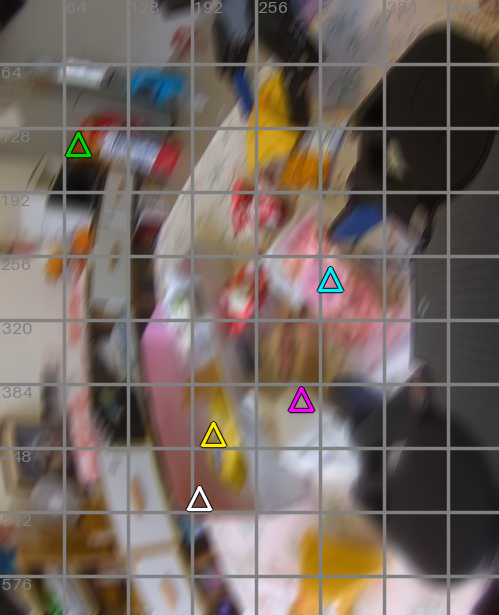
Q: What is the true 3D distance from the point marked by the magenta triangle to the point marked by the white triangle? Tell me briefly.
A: ~25.4 centimetres
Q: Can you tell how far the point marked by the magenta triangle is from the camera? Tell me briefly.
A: It's roughly 15.4 centimetres from the lens.
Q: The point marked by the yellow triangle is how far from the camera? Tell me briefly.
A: I'd estimate 25.1 centimetres.
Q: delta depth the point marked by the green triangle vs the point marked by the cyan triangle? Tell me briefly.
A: by 108.5 centimetres
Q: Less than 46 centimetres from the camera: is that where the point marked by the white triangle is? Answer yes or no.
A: yes
